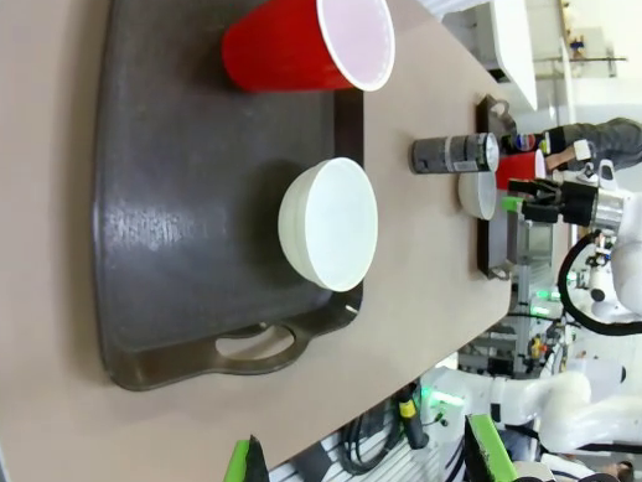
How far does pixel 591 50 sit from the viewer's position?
3.69 meters

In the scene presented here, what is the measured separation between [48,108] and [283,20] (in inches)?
6.17

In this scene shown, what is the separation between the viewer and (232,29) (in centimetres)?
32.2

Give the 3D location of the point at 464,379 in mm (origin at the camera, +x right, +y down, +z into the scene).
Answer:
(355, 344, 1043)

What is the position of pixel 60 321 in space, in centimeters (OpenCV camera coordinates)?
(-15.6, 4.5, 23.4)

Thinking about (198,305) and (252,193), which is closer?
(198,305)

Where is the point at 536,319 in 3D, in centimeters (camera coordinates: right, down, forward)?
(124.1, 44.2, 236.6)

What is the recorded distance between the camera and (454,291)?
0.78 metres

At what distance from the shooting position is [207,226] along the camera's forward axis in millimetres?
330

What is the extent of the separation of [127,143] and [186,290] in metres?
0.11

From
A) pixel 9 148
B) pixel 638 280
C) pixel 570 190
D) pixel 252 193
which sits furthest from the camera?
pixel 570 190

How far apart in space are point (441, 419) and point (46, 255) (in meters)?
1.02

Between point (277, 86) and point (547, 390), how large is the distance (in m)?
0.95

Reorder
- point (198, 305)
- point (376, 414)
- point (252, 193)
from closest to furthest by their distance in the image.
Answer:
point (198, 305), point (252, 193), point (376, 414)

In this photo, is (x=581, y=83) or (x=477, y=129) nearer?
(x=477, y=129)

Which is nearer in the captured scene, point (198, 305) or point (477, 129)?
point (198, 305)

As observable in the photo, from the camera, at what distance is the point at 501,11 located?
116.1 cm

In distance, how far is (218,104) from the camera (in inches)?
13.10

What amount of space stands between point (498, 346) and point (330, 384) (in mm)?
2634

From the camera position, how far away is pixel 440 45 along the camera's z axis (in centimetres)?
70.6

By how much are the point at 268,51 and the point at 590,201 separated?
61.6cm

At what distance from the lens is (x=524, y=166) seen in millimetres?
857

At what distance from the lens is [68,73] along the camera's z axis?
231 millimetres
